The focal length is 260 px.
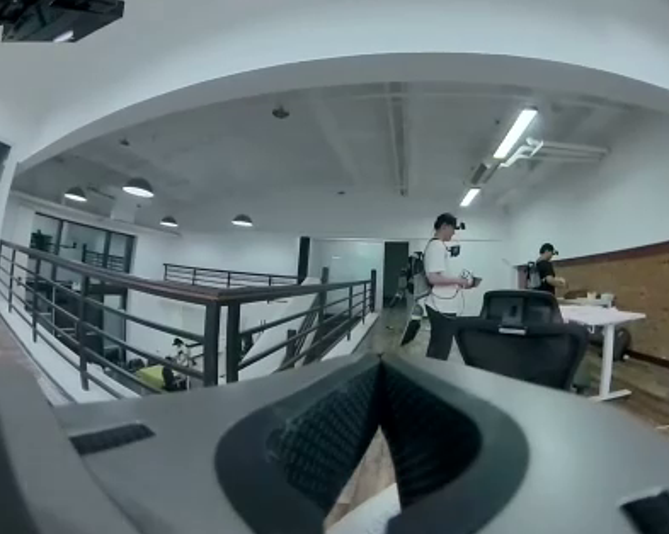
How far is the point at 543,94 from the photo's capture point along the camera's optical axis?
5.858ft

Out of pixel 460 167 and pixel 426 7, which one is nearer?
pixel 426 7

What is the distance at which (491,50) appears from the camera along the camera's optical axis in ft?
2.462

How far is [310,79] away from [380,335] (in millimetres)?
4004

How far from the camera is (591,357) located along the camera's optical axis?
2.249 metres

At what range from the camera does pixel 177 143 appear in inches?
160.07

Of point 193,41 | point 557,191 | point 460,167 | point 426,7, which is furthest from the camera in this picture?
point 460,167

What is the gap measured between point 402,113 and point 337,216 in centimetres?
298.3

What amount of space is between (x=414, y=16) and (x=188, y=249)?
6.818 m

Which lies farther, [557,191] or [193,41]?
[557,191]

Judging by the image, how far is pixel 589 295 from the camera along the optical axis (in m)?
2.533

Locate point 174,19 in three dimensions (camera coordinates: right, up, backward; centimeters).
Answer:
(-144.6, 191.5, -138.0)

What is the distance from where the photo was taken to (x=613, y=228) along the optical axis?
2058 mm

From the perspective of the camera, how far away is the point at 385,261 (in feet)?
19.082

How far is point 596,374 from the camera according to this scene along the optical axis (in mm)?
1848

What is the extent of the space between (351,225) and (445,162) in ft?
7.925

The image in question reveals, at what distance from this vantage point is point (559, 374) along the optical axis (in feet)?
2.274

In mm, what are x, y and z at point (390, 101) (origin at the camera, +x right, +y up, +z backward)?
(621, 1966, -2575)

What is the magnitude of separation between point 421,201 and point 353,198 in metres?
1.558

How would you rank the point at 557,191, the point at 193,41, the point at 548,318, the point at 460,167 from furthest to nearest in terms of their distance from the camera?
the point at 460,167
the point at 557,191
the point at 193,41
the point at 548,318

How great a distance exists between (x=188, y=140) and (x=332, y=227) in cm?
333.5

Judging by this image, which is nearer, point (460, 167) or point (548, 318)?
point (548, 318)

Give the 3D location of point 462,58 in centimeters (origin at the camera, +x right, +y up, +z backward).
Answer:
(55.5, 93.7, -82.0)
